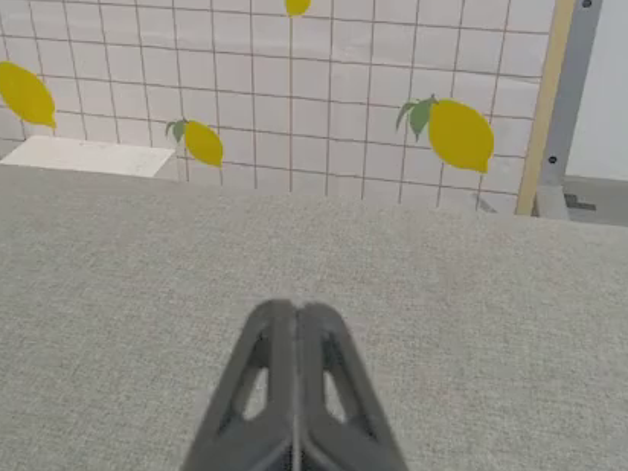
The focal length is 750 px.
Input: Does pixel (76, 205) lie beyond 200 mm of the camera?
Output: Yes
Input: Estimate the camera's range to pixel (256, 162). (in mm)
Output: I'd estimate 1018 mm.
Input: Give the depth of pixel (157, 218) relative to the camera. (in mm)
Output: About 430 mm from the camera.
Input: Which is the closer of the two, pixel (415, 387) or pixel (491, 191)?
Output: It looks like pixel (415, 387) is nearer.
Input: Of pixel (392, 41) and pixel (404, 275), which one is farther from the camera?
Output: The more distant is pixel (392, 41).
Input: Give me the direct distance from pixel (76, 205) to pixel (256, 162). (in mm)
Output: Around 586 mm, point to point.
